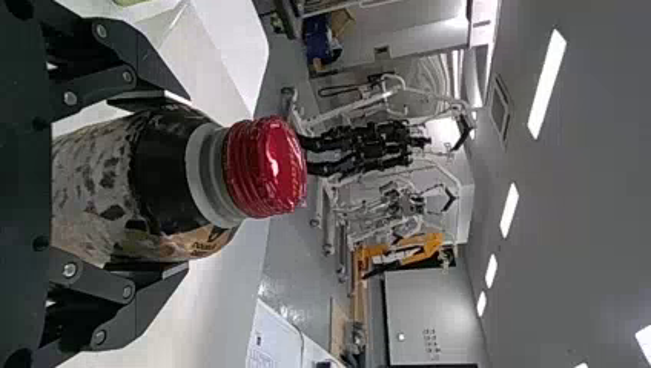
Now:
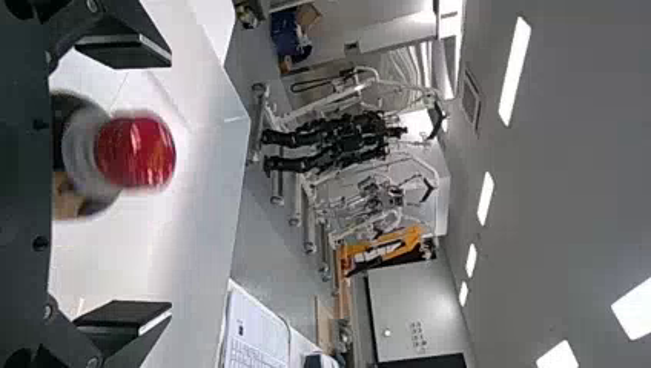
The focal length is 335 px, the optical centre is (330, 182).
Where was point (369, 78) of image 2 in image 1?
[395, 86]
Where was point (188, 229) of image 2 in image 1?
[221, 268]
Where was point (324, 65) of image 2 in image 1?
[353, 68]
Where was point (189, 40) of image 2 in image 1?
[230, 109]
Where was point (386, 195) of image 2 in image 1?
[407, 202]
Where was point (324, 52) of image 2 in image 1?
[354, 56]
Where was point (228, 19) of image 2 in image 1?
[262, 57]
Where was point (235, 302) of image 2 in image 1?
[255, 316]
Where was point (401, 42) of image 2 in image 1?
[432, 49]
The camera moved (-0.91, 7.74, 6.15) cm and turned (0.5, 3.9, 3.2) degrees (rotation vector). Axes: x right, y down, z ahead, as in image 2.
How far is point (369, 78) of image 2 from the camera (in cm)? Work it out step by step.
Match in image 1: (395, 86)
Lens distortion: small
Without the rotation = (395, 86) rotated by (-0.5, -3.9, -3.2) degrees = (366, 87)
Shift in y = 87 − 78 = 9 px, too small to triangulate
Depth ≈ 352.2 cm
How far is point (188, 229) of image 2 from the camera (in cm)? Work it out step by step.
Match in image 1: (221, 268)
Lens distortion: small
Without the rotation = (221, 268) rotated by (-0.5, -3.9, -3.2) degrees = (200, 280)
Shift in y = 280 − 229 = 51 px
Pixels from centre = 280 − 182 = 98 px
Depth = (focal length × move down − pixels from centre × move ahead) / shift = (335 × 7.74 − 98 × 6.15) / 51 = (2592.9 − 602.7) / 51 = 1990.2 / 51 = 39.0 cm
